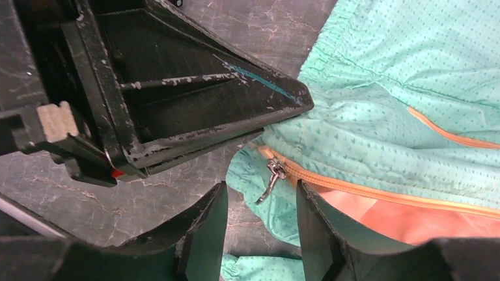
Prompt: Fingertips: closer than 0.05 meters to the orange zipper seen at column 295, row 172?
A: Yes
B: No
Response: A

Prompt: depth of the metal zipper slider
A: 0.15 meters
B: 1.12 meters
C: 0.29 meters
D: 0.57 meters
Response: A

